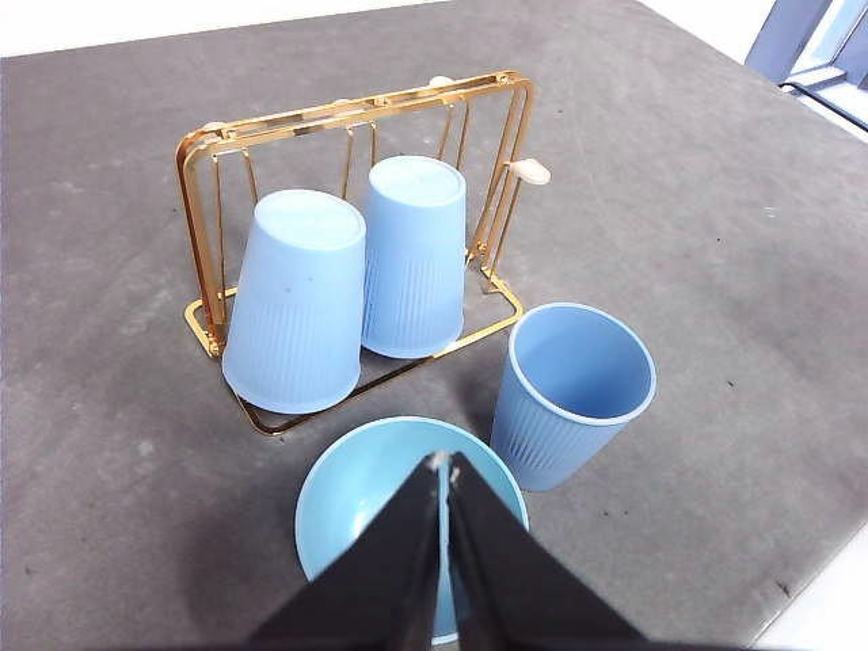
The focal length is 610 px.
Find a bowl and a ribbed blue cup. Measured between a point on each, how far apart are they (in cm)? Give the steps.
Bowl: pixel (350, 482), depth ≈ 34.9 cm
Ribbed blue cup: pixel (293, 346), depth ≈ 32.8 cm
Offset in the image plane ≈ 8.2 cm
Depth offset = 34.9 - 32.8 = 2.1 cm
Distance = sqrt(offset in the image plane^2 + depth offset^2) = sqrt(8.2^2 + 2.1^2) = 8.5 cm
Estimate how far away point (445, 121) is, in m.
0.677
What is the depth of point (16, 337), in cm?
41.0
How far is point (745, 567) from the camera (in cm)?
39.2
